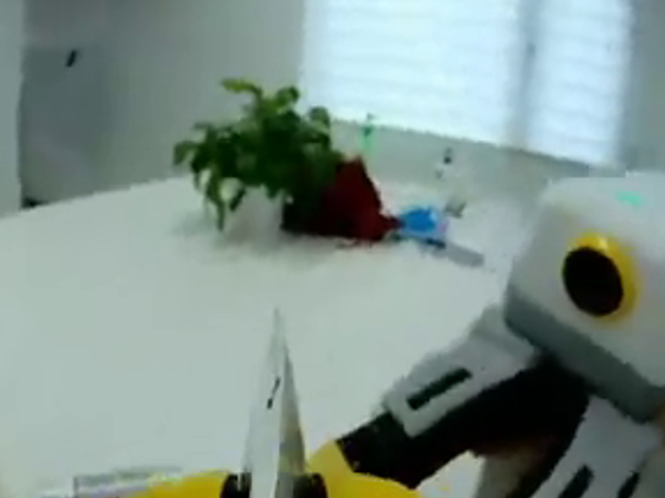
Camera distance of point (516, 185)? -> approx. 2.35 metres
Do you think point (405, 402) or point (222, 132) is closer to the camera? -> point (405, 402)
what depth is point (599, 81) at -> approx. 2.07 metres
